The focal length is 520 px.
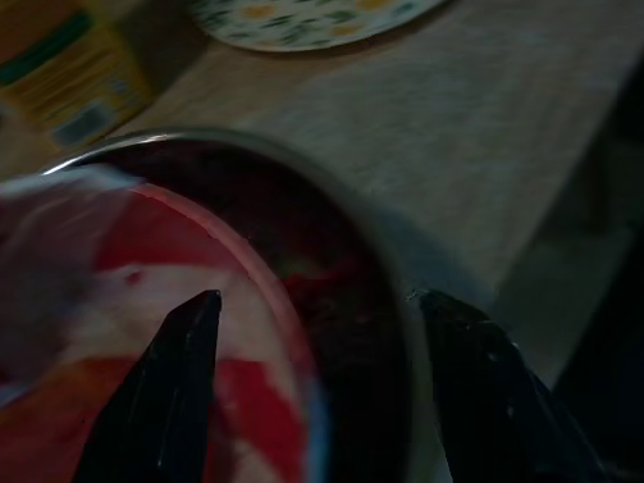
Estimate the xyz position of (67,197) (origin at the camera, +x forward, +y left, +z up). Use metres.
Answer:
(0.149, 0.074, 0.013)

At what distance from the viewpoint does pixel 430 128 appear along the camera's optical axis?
0.26m

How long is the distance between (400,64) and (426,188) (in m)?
0.08

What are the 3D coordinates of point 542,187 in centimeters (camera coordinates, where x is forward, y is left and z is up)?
(23.0, -9.4, 2.3)

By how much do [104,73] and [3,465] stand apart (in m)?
0.21

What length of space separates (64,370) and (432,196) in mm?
169

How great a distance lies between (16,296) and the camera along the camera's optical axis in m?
0.17

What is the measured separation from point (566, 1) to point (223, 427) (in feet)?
0.87

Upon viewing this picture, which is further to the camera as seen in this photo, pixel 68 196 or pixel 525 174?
pixel 525 174

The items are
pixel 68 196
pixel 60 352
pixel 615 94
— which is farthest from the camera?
pixel 615 94

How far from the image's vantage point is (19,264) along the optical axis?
0.16 metres

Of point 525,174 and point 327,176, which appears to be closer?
point 327,176

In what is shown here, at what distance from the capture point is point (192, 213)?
14.4 cm

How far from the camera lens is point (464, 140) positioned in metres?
0.25

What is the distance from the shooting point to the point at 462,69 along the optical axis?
0.27m

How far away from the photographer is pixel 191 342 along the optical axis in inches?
3.37

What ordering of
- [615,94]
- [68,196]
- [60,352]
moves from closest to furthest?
[68,196] < [60,352] < [615,94]

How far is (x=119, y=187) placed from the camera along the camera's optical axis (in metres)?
0.15

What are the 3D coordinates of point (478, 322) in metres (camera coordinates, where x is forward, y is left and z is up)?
(0.089, -0.026, -0.014)

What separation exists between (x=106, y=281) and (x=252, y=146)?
7.1 centimetres

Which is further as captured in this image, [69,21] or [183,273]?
[69,21]

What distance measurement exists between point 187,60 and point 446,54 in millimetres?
159

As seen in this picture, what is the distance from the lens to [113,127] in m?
0.31
